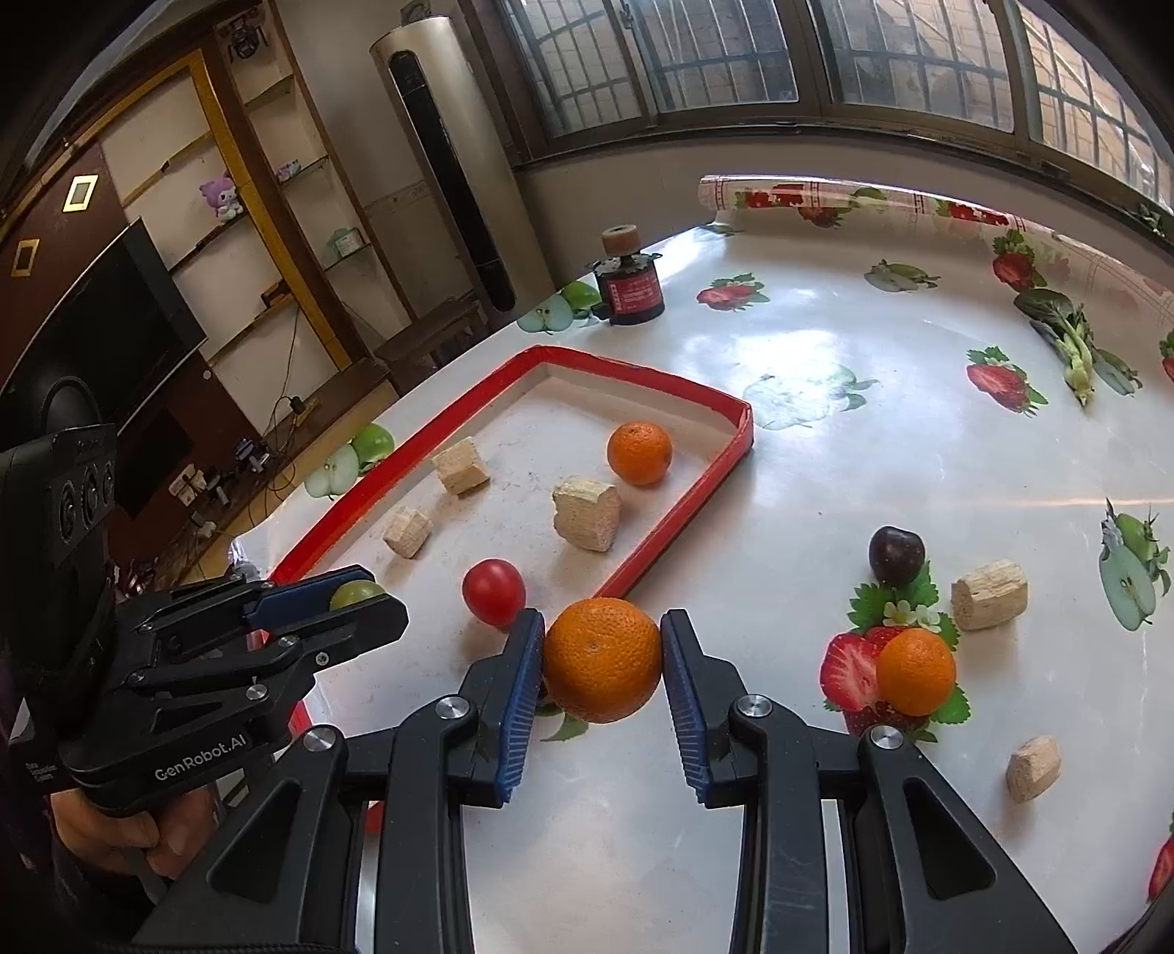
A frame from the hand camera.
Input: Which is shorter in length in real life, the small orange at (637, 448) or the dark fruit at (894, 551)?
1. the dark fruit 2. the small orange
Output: 1.
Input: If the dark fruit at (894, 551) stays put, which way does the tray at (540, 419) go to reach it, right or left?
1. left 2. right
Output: 2.
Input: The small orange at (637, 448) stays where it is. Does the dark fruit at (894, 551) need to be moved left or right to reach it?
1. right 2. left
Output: 2.
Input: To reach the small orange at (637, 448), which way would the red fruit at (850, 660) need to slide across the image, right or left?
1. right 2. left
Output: 2.
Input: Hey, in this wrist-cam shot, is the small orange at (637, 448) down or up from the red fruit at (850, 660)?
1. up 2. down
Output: 1.
